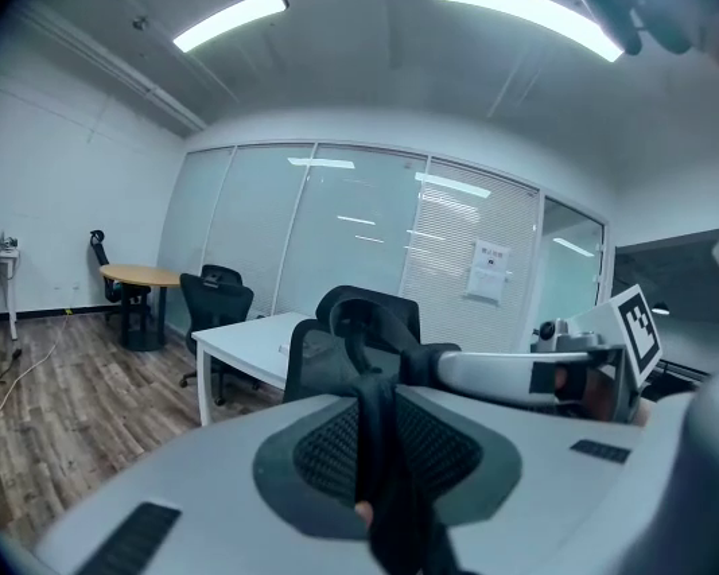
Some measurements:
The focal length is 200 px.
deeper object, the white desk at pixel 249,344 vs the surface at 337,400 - the white desk at pixel 249,344
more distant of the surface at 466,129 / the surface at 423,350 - the surface at 466,129
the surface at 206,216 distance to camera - 2.08 metres
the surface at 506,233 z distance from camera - 1.46 metres
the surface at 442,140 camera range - 1.55 metres
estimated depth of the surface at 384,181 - 1.67 metres
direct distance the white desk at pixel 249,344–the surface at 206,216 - 2.07 metres
